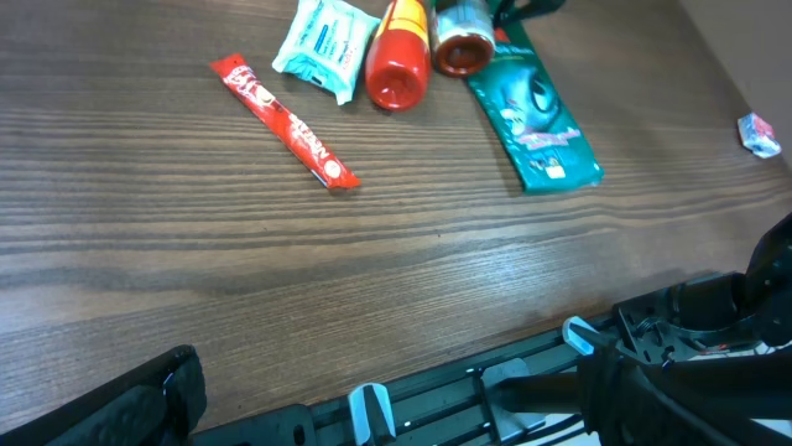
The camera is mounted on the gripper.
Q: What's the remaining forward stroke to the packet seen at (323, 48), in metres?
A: 0.315 m.
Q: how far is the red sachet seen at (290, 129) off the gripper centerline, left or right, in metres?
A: 0.088 m to the left.
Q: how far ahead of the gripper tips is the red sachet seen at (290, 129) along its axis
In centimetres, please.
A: 25.9 cm.
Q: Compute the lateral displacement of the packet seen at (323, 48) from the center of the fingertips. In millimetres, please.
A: 65 mm to the left.
